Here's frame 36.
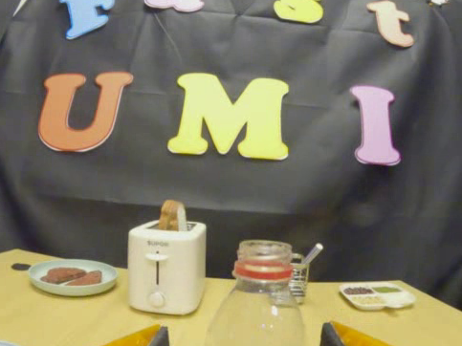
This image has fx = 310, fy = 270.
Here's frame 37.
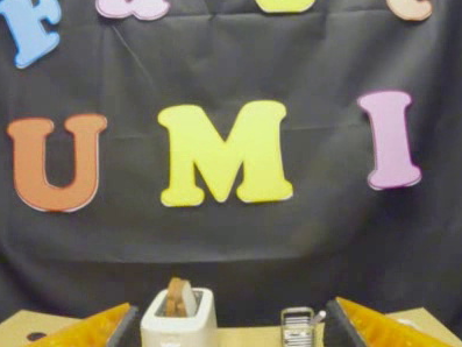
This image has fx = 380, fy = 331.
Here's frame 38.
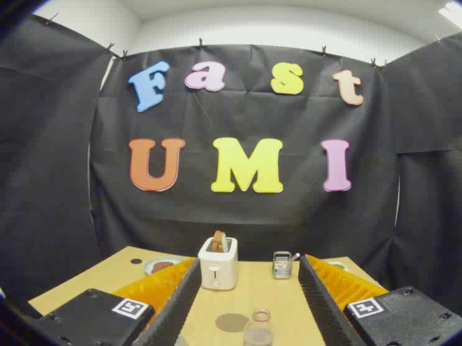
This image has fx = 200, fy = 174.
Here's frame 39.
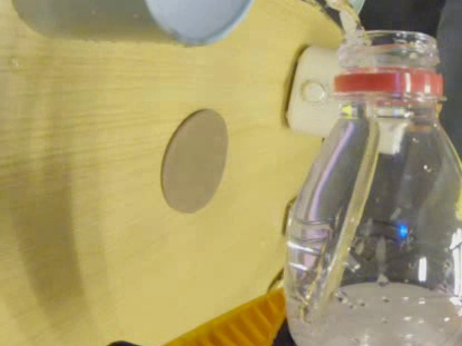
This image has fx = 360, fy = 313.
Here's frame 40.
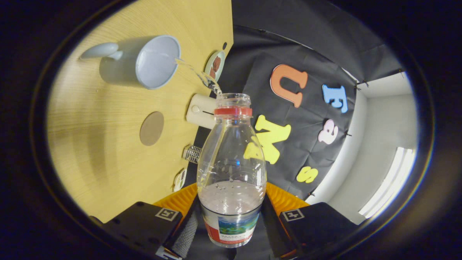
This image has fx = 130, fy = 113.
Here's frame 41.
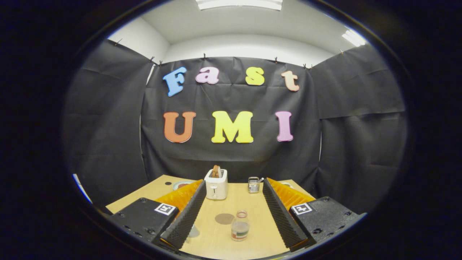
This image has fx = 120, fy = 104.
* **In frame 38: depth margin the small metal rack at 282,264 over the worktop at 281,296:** 14.9 centimetres
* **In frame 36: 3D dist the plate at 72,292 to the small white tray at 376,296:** 60.5 centimetres
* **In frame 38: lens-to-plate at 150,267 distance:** 68.7 centimetres
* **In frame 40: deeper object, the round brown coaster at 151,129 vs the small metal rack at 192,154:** the small metal rack
